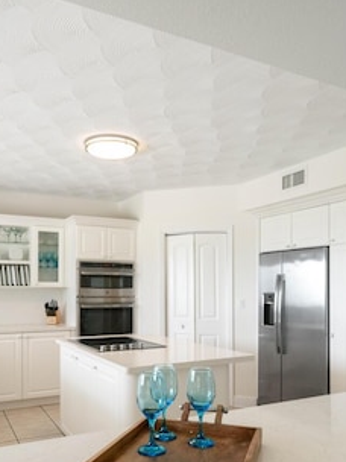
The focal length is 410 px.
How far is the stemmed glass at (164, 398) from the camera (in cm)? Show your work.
Endpoints: (164, 365), (168, 441)
True size ~ 21.0 cm
Size in the image = sqrt((168 - 164)**2 + (441 - 365)**2) = 76 px
Distance from the camera = focal length * true size / size in the image = 410 * 21.0 / 76 = 113.3 cm
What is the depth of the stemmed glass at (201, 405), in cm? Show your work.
Endpoints: (200, 367), (200, 449)
True size ~ 22.8 cm
Size in the image = 449 - 367 = 82 px
Distance from the camera = focal length * true size / size in the image = 410 * 22.8 / 82 = 114.0 cm
